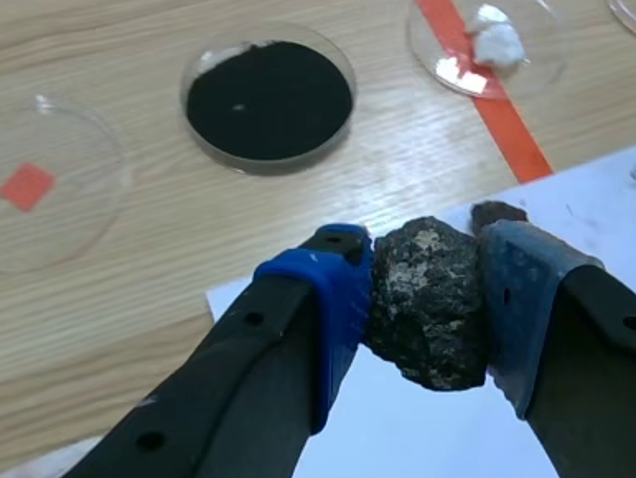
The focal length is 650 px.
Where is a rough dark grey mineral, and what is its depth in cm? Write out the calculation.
Location: (427, 328)
Edge pixels: (425, 218), (425, 386)
Size in the image = 386 - 218 = 168 px
Real size: about 3.6 cm
Distance = focal length * real size / size in the image = 650 * 3.6 / 168 = 13.9 cm
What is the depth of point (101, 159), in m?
0.303
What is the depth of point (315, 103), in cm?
32.3
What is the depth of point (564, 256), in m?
0.115
